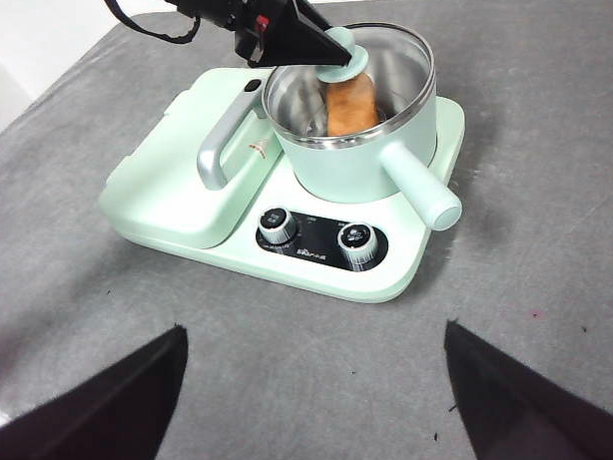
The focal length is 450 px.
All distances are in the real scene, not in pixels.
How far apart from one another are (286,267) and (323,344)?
79 millimetres

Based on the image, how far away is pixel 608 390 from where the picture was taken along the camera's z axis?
329 millimetres

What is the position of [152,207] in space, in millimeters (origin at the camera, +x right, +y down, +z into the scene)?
(-157, -23, 464)

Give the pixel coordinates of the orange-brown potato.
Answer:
(349, 105)

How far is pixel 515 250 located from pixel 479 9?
431mm

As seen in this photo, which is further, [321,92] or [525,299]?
[321,92]

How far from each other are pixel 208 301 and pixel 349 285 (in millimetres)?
174

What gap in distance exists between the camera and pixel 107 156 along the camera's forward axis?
0.699 meters

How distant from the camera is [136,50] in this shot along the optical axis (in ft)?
2.947

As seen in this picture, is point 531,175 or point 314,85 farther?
point 531,175

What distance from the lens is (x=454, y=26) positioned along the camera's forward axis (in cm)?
65.8

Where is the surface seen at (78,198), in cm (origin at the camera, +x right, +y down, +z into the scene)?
(-32.6, -4.6, 65.4)

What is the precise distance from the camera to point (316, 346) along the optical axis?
415mm

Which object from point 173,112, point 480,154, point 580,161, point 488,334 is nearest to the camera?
point 488,334

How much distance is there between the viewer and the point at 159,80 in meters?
0.801

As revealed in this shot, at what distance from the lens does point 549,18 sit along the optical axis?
23.98 inches

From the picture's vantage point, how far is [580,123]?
0.486 meters

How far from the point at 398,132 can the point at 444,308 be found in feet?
0.533
